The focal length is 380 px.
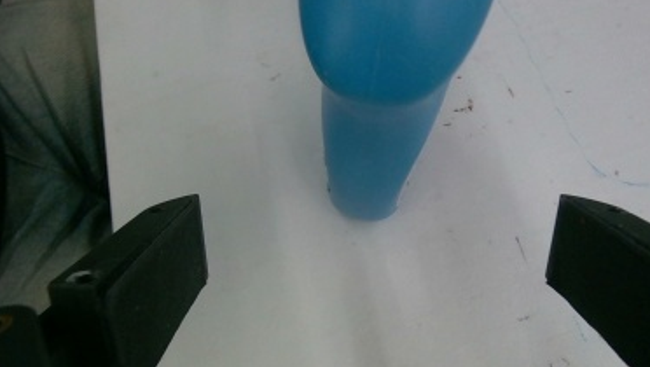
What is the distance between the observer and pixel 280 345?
214 millimetres

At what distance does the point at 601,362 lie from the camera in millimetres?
198

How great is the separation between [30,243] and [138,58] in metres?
0.218

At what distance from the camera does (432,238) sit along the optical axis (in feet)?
0.745

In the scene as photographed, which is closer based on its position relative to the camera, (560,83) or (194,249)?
(194,249)

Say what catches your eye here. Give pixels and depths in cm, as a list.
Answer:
- blue bottle (381, 84): 9.7 cm

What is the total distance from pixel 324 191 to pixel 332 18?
15.5cm

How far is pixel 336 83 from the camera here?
3.96 inches

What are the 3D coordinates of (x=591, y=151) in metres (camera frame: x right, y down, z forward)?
(0.172, -0.021, 0.237)

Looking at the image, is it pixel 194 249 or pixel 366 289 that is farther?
pixel 366 289

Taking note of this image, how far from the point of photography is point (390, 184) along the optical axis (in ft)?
0.551

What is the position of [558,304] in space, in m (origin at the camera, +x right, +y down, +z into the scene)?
(0.133, 0.069, 0.209)

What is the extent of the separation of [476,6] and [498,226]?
168 millimetres

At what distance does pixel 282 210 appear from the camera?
23.9 cm

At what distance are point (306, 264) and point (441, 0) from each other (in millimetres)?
172

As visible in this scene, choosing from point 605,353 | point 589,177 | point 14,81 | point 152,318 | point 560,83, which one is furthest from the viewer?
point 14,81

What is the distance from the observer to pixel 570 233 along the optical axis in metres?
0.087

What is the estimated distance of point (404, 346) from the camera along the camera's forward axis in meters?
0.209
